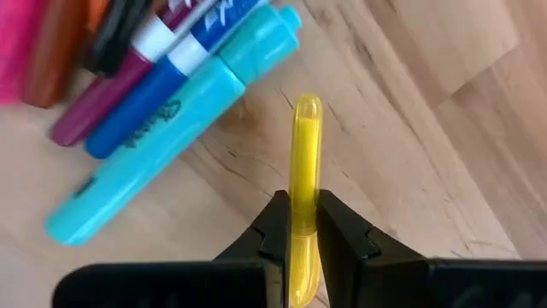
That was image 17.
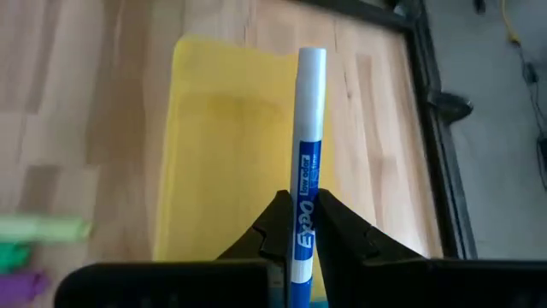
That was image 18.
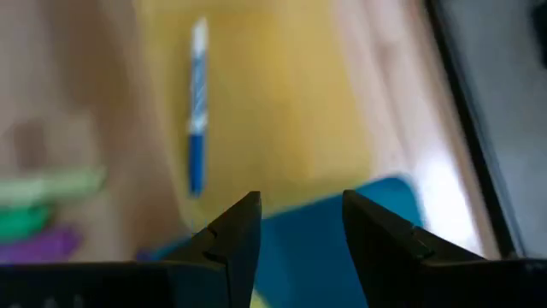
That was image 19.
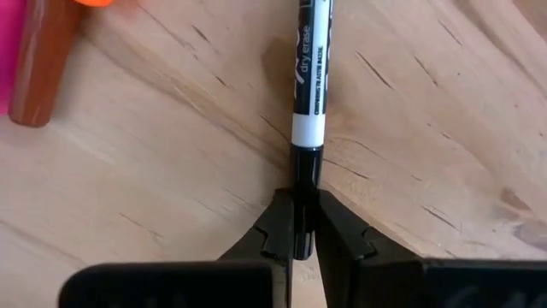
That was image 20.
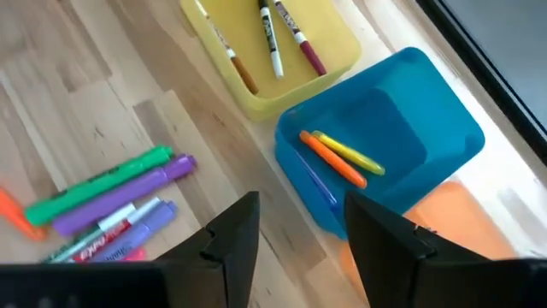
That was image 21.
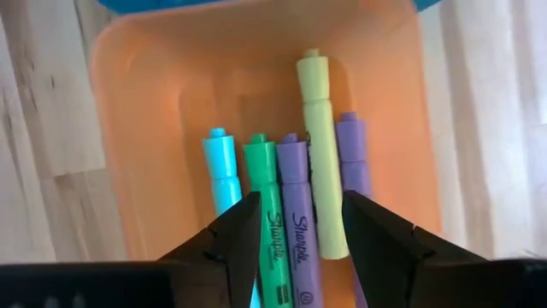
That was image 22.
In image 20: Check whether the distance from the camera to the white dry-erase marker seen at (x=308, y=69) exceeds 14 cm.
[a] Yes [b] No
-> [b] No
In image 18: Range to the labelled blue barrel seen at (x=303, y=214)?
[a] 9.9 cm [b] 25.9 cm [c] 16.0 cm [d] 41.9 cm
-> [a] 9.9 cm
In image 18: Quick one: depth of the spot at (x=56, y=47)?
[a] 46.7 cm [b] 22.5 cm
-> [b] 22.5 cm
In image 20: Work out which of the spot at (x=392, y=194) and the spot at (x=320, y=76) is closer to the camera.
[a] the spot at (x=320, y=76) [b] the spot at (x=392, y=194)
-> [a] the spot at (x=320, y=76)
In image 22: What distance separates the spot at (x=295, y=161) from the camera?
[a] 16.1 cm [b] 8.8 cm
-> [a] 16.1 cm
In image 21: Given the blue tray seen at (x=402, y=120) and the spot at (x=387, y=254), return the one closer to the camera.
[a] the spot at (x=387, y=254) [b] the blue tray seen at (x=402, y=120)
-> [a] the spot at (x=387, y=254)
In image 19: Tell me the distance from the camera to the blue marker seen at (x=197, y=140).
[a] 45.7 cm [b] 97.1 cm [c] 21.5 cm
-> [c] 21.5 cm
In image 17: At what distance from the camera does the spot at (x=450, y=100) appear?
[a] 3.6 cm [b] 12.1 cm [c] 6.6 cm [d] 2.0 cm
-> [b] 12.1 cm
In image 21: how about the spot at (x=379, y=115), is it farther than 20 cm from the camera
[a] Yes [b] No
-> [a] Yes
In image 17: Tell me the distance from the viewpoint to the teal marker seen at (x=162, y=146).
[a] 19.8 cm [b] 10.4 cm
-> [b] 10.4 cm
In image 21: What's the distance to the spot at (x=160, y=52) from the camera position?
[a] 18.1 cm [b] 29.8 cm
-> [b] 29.8 cm
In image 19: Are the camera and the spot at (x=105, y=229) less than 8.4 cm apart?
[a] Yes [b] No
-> [b] No
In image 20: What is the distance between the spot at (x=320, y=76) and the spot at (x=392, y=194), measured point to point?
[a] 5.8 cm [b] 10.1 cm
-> [a] 5.8 cm
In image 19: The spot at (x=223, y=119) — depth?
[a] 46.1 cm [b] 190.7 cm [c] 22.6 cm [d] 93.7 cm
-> [c] 22.6 cm
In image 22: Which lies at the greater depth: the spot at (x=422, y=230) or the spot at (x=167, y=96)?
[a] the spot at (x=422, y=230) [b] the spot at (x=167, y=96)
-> [b] the spot at (x=167, y=96)
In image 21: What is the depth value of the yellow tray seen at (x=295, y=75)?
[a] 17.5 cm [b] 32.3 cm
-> [b] 32.3 cm
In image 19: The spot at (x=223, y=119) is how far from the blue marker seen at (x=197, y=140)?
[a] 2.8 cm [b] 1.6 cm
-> [a] 2.8 cm
